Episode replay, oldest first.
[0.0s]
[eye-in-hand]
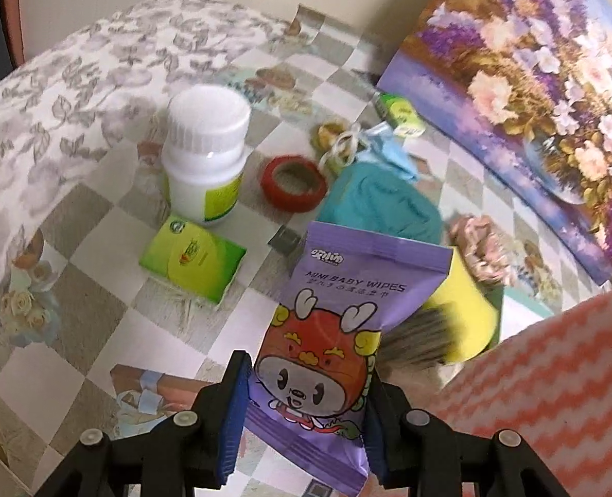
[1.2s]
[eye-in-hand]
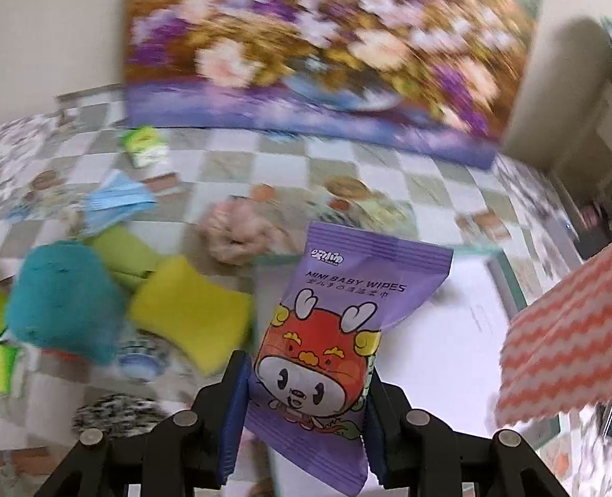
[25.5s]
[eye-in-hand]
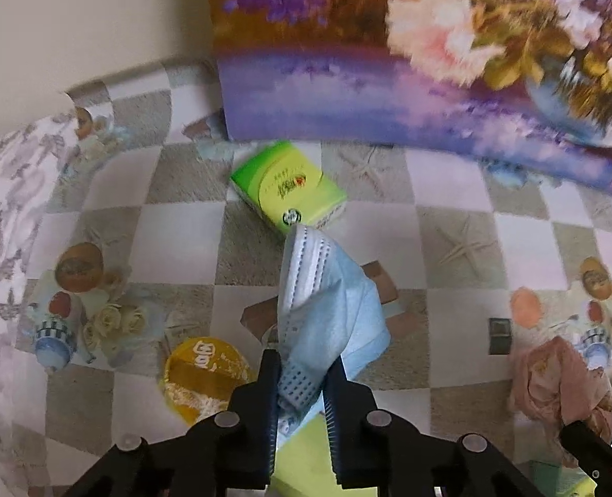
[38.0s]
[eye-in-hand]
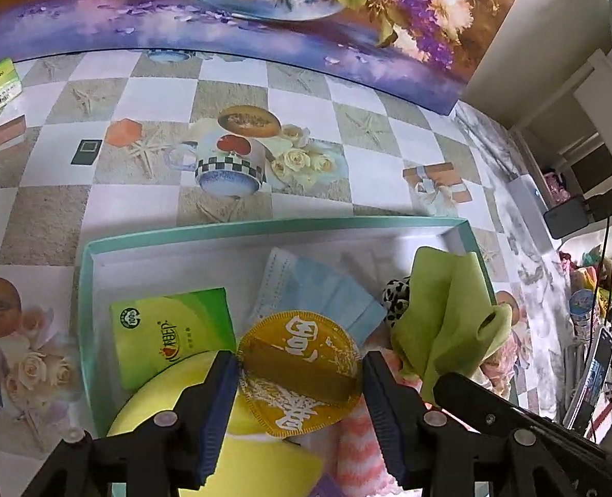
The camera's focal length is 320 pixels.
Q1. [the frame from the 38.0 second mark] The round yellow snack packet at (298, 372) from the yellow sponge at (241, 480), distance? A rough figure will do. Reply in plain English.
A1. The vector from the round yellow snack packet at (298, 372) to the yellow sponge at (241, 480) has a length of 62mm.

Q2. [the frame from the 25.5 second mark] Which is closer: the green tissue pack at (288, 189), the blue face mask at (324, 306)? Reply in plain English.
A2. Checking the green tissue pack at (288, 189) against the blue face mask at (324, 306), the one with less depth is the blue face mask.

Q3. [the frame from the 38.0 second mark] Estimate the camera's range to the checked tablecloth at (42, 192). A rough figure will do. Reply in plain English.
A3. The depth of the checked tablecloth at (42, 192) is 164mm.

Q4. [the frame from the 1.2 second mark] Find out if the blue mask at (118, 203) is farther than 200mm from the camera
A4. Yes

